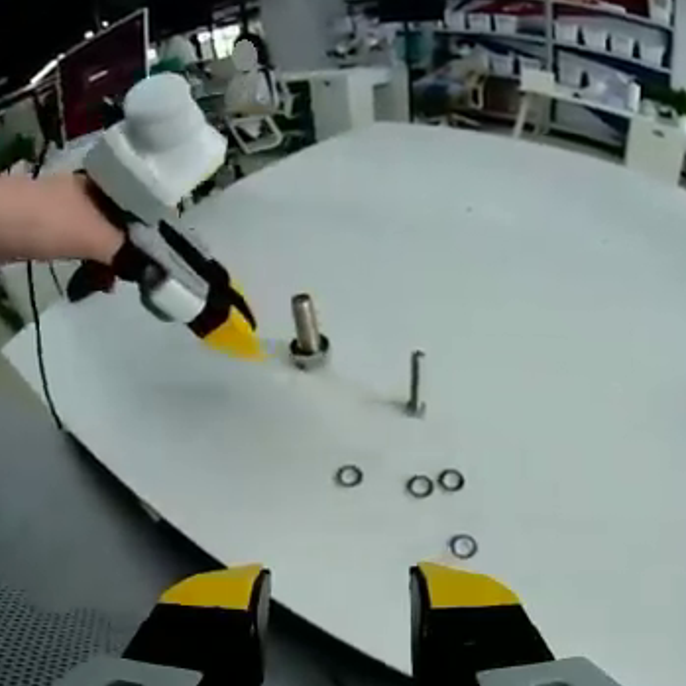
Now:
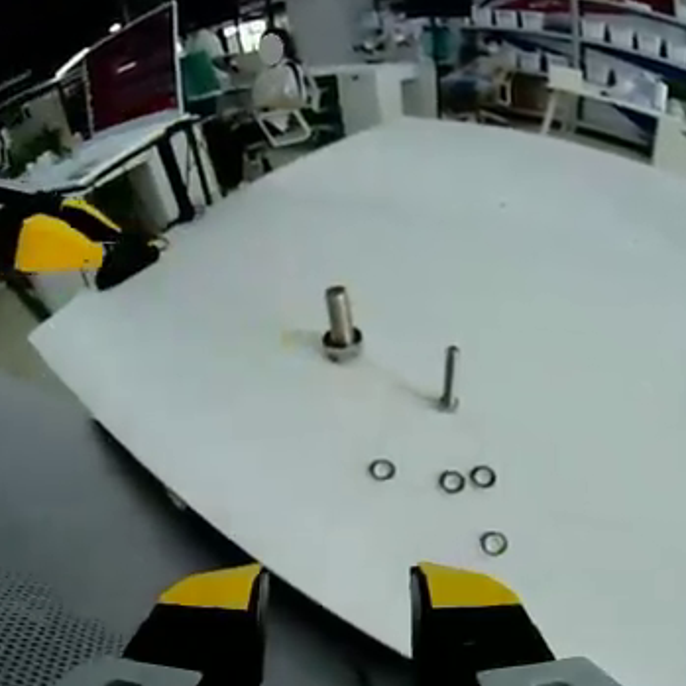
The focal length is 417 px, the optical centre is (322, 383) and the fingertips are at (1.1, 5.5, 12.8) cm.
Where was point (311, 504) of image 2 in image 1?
[280, 512]
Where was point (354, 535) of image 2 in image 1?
[324, 542]
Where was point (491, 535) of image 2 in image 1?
[460, 539]
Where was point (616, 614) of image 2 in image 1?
[595, 613]
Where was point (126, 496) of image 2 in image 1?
[102, 507]
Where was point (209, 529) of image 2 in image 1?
[183, 540]
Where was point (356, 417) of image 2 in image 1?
[323, 425]
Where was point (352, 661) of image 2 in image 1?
[329, 671]
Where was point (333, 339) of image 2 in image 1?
[299, 346]
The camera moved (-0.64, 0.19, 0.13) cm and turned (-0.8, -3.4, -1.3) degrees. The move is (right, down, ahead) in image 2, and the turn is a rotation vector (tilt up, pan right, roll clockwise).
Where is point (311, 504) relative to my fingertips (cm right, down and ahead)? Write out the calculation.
Match in image 1: (280, 512)
Lens distortion: small
With the camera's turn undone = (280, 512) rotated by (0.8, 3.4, 1.3) degrees = (302, 504)
Shift in x = 302 - 311 = -9 px, too small to triangulate
Estimated depth ≈ 28.2 cm
Right of the camera ≈ -0.8 cm
Down from the camera ≈ 8.4 cm
From the fingertips = (right, down, depth) - fingertips = (-0.8, 8.4, 28.2) - (1.1, 5.5, 12.8) = (-1.9, 2.9, 15.4) cm
Would the fingertips close on that exact spot? no
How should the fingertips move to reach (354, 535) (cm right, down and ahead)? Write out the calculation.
Match in image 1: (324, 542)
Lens distortion: small
With the camera's turn undone = (324, 542) rotated by (0.8, 3.4, 1.3) degrees = (345, 536)
Shift in x = 345 - 354 = -9 px, too small to triangulate
Estimated depth ≈ 26.1 cm
Right of the camera ≈ 2.1 cm
Down from the camera ≈ 10.0 cm
From the fingertips = (right, down, depth) - fingertips = (2.1, 10.0, 26.1) - (1.1, 5.5, 12.8) = (1.0, 4.5, 13.3) cm
Would the fingertips close on that exact spot? no
